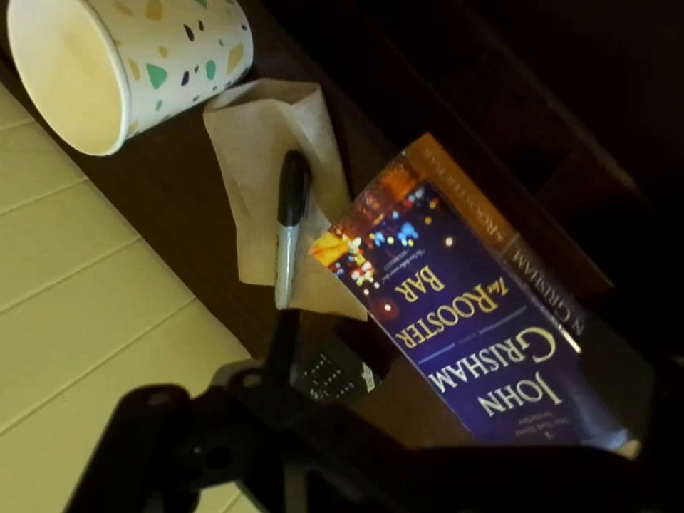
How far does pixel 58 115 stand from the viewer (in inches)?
11.53

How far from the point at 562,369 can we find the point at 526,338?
2.5 cm

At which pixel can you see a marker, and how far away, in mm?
(291, 206), 355 mm

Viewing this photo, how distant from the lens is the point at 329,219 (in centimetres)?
36.1

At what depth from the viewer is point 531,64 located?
1.595 ft

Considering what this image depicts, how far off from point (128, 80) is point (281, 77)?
0.349ft

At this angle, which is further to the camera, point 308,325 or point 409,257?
point 308,325

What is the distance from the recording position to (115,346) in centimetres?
46.1

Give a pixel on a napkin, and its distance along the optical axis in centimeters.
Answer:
[251, 184], 38.1 centimeters

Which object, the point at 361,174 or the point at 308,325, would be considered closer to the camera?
the point at 361,174

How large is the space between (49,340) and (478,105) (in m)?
0.447

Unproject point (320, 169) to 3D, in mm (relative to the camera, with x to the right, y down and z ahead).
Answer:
(-13, -56, 337)

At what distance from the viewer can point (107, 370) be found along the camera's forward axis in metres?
0.447

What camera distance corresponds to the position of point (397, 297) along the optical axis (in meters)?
0.326

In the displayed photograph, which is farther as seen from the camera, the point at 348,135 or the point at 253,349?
the point at 253,349

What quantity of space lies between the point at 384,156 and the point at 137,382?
299 millimetres

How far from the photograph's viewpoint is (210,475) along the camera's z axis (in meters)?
0.114

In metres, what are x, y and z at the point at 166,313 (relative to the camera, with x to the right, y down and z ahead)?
(-0.168, 0.055, 0.501)

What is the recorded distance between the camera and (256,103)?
13.44 inches
